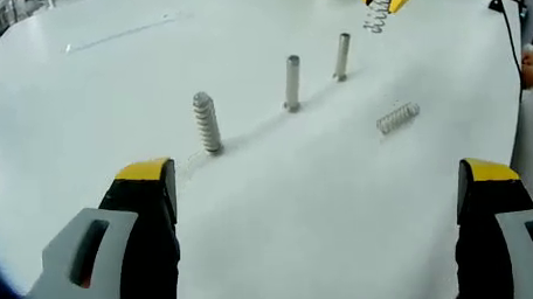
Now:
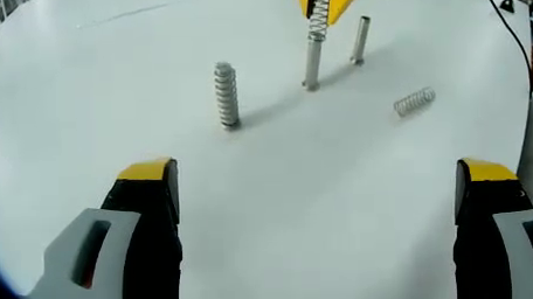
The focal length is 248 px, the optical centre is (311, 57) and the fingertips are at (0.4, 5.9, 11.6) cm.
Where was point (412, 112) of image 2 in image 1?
[396, 127]
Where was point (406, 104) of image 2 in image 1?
[388, 121]
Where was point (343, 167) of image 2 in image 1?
[325, 190]
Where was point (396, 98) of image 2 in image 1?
[379, 115]
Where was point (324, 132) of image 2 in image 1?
[306, 155]
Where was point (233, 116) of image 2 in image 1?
[215, 143]
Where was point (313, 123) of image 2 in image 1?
[295, 146]
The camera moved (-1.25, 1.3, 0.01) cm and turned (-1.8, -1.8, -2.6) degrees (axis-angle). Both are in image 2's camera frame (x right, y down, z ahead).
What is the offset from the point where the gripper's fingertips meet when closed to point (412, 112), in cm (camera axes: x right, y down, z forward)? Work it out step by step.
In image 1: (396, 127)
Lens distortion: too large to triangulate
Estimated depth ≈ 23.1 cm
Right of the camera ≈ 10.2 cm
Down from the camera ≈ 5.5 cm
From the fingertips = (right, down, depth) − fingertips = (10.2, 5.5, 23.1) − (0.4, 5.9, 11.6) = (9.8, -0.4, 11.5) cm
If I closed now, would that point be between the fingertips? no
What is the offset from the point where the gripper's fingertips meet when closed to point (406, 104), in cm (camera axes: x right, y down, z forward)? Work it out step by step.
In image 1: (388, 121)
Lens distortion: too large to triangulate
Estimated depth ≈ 22.5 cm
Right of the camera ≈ 9.2 cm
Down from the camera ≈ 4.6 cm
From the fingertips = (right, down, depth) − fingertips = (9.2, 4.6, 22.5) − (0.4, 5.9, 11.6) = (8.8, -1.3, 10.9) cm
If I closed now, would that point be between the fingertips? no
